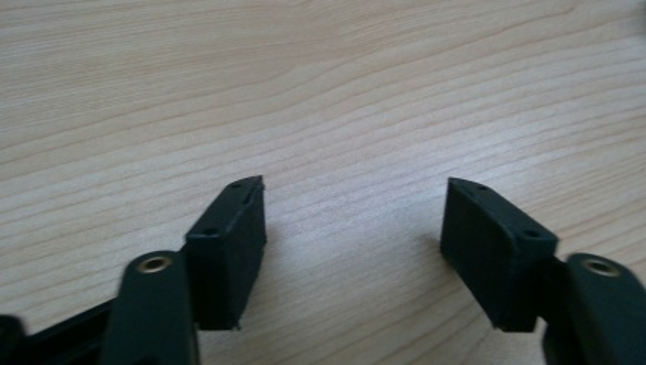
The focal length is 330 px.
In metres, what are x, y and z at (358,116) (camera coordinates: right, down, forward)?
(0.014, -0.027, 0.135)

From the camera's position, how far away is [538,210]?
11.4 centimetres

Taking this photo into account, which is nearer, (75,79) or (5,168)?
(5,168)

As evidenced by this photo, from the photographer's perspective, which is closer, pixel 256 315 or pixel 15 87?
pixel 256 315

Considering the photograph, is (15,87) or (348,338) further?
(15,87)

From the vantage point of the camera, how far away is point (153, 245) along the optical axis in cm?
10.6

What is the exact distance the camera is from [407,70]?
0.490 feet

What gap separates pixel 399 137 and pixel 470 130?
2.9 cm

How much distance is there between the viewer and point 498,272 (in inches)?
2.69

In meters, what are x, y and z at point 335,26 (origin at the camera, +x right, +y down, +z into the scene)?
(0.006, -0.079, 0.165)

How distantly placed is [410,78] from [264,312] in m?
0.11

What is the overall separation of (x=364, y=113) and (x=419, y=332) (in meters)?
0.08

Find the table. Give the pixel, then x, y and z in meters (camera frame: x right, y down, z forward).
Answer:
(320, 92), at (-0.001, -0.039, 0.142)

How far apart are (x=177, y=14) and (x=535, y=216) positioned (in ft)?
0.61

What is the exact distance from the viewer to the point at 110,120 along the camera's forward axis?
0.13 meters

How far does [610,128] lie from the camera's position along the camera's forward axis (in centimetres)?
13.3

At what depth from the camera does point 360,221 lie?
0.11 m

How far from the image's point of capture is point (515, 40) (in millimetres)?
162
